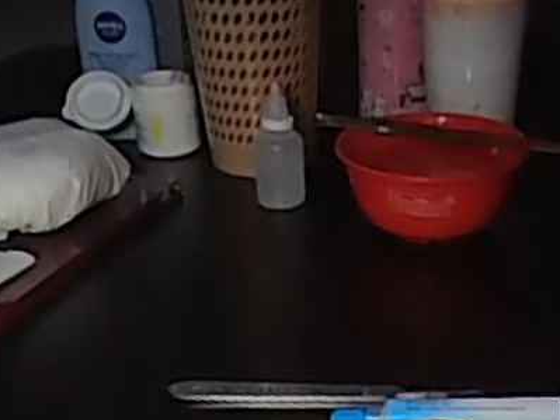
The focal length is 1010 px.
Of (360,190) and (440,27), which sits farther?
(440,27)

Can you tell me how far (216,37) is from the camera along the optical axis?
2.148ft

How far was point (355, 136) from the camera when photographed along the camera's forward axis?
1.958ft

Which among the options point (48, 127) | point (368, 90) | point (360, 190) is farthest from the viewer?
point (368, 90)

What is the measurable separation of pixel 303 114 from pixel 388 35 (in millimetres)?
116

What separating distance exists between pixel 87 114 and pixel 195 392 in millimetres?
327

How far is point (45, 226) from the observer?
59.1 centimetres

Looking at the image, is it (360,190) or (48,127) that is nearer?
(360,190)

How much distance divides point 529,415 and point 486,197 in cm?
17.5

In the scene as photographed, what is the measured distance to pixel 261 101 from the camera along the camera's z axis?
2.181 ft

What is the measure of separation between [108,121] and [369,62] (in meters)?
0.192

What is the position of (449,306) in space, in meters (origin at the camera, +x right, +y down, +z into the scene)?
(0.134, 0.076, 0.785)

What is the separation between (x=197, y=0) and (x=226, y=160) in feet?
0.354

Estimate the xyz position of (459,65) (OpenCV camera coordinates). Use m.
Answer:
(0.119, -0.095, 0.666)

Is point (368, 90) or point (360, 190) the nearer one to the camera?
point (360, 190)

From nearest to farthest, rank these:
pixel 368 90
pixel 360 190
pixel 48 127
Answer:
pixel 360 190 → pixel 48 127 → pixel 368 90

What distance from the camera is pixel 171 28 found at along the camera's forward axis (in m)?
0.766

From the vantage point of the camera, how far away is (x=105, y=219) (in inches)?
24.89

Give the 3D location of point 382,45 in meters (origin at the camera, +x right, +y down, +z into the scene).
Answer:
(0.076, -0.120, 0.750)

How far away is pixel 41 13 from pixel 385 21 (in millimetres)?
295

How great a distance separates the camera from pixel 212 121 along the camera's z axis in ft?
2.264

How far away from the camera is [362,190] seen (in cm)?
57.4

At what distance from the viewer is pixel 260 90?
662 millimetres
